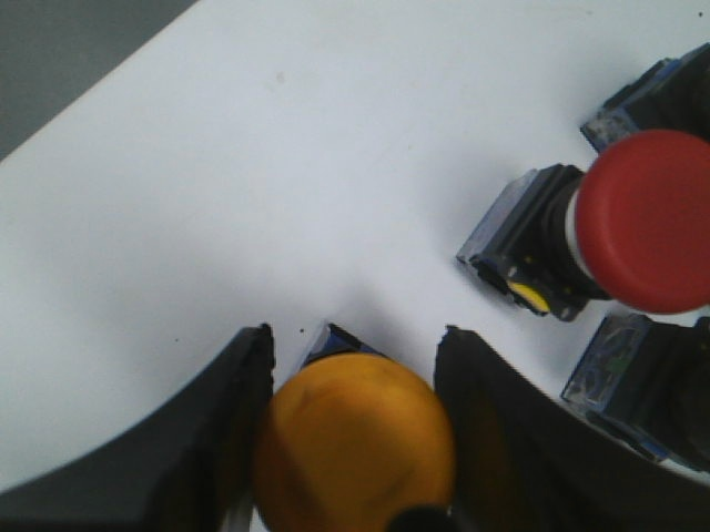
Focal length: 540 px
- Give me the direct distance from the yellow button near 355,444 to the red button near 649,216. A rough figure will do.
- 7cm
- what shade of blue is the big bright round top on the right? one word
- Red
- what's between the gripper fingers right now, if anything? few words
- an orange, round-topped button-like piece
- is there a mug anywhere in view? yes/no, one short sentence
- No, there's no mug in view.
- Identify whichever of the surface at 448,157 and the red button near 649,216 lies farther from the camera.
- The surface at 448,157
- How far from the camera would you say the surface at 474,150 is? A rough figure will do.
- 19cm
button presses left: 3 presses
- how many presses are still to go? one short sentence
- There are 3 presses left.
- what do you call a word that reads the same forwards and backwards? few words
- a palindrome
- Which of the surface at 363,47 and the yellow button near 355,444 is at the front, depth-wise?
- The yellow button near 355,444
